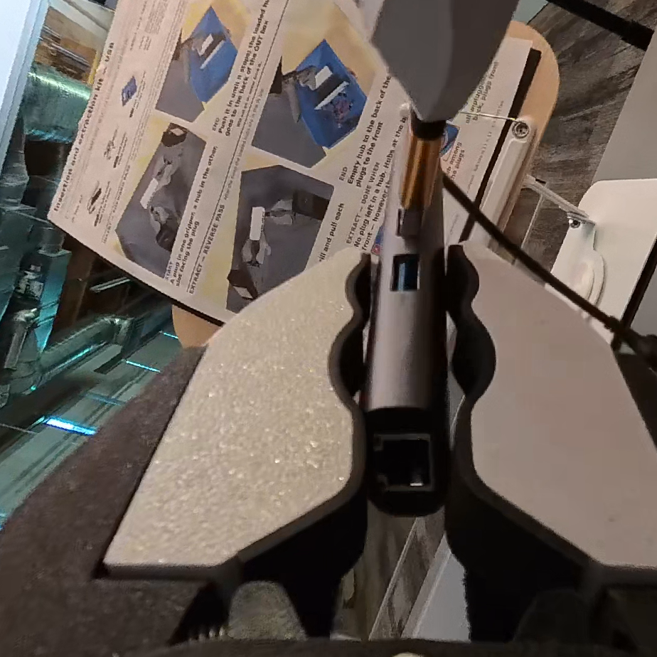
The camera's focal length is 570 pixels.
Check whether the spot at <365, 401> lies at a greater depth than the spot at <383, 279>. True or false?
False.
Ranking the spot at <21, 491> and the spot at <271, 8> by distance from the camera, which comes out farther?
The spot at <21, 491>.
which is deeper the spot at <168, 395> or the spot at <313, 18>
The spot at <313, 18>.
Distance, the spot at <273, 13> to the spot at <21, 491> in inches?
194 inches.
What's the as-the-crow-flies distance from the spot at <365, 401> to the spot at <313, 18> in inches?
17 inches.
